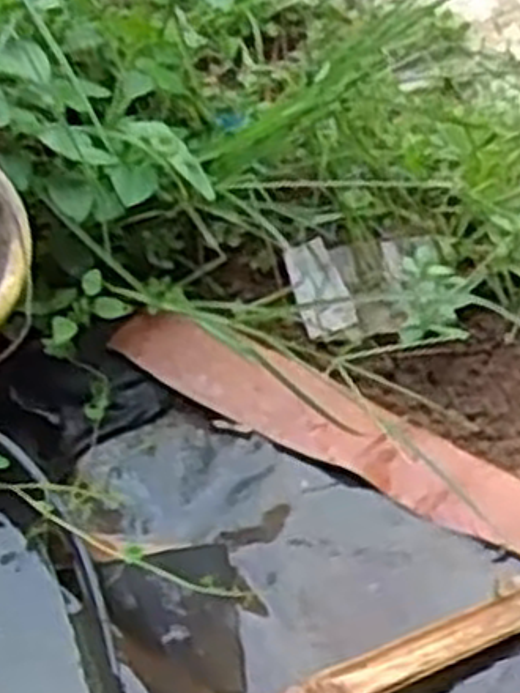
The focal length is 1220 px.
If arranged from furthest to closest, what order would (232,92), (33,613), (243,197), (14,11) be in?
(232,92) → (243,197) → (14,11) → (33,613)

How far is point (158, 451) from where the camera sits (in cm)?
112.1

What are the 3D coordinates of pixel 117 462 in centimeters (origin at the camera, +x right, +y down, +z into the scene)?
(-13.0, 10.6, 110.2)

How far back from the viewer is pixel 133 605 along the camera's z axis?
3.329 feet

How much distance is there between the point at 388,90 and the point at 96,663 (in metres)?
0.701

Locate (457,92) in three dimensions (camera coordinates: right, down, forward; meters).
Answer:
(0.210, -0.270, 1.353)

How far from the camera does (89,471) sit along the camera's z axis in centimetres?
108.7

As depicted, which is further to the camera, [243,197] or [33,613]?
[243,197]

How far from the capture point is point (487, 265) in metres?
1.192

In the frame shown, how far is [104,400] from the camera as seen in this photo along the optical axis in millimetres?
1138

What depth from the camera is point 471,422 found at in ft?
3.865

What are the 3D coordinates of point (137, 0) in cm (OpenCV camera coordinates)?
(-14.5, -40.3, 147.0)

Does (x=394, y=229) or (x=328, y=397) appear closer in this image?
(x=328, y=397)

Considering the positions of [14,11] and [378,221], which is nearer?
[14,11]

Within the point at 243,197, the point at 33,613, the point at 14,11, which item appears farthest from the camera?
the point at 243,197

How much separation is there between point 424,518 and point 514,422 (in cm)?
14.7

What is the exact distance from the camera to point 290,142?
122.4 cm

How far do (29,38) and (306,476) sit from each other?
1.528 ft

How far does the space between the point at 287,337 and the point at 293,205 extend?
0.135m

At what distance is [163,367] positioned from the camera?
1169mm

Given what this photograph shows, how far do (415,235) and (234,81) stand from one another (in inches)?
11.04

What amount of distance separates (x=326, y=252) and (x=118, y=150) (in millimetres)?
240

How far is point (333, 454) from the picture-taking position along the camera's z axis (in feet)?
3.734
